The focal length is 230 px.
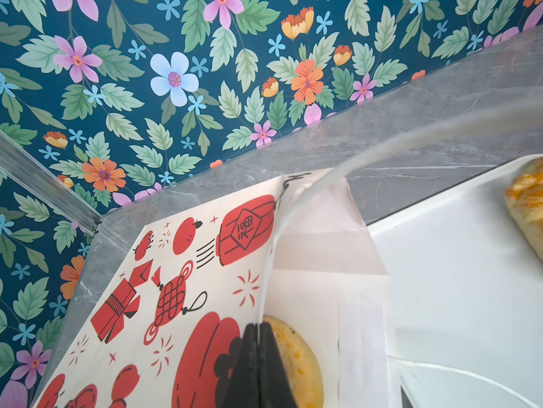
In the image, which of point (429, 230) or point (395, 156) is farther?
point (395, 156)

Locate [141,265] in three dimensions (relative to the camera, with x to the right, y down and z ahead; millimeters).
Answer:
(-133, 58, 223)

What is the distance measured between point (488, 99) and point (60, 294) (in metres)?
0.871

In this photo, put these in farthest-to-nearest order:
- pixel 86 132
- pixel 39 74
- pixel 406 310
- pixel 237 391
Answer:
pixel 86 132 → pixel 39 74 → pixel 406 310 → pixel 237 391

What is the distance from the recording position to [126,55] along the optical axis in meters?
0.386

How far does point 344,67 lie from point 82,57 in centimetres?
48.7

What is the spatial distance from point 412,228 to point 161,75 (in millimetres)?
474

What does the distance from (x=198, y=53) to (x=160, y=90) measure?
0.324 feet

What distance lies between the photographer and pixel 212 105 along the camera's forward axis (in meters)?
0.472

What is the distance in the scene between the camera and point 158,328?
0.499ft

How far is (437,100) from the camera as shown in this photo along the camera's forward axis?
1.473ft

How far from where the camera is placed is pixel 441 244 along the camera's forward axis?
277 mm

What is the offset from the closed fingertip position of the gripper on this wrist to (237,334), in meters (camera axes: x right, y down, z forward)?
(-0.011, 0.008, 0.018)

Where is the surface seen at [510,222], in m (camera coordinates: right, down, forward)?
(0.270, 0.020, 0.273)

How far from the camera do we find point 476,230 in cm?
27.7

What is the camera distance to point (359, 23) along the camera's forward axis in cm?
44.9

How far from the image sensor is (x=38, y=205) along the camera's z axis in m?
0.458

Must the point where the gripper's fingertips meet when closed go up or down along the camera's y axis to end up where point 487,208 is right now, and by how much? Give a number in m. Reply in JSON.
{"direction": "up", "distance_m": 0.047}

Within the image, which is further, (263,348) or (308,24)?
(308,24)

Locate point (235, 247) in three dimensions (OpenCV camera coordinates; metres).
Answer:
(-0.026, 0.027, 0.154)

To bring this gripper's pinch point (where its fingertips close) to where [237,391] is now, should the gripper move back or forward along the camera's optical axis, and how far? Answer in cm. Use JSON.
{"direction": "back", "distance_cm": 3.2}

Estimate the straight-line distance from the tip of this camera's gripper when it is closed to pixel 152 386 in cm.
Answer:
8.0

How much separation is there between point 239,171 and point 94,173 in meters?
0.327

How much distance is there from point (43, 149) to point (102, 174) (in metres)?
0.107

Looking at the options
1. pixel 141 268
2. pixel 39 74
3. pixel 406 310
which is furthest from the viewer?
pixel 39 74

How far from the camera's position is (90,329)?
0.204 m
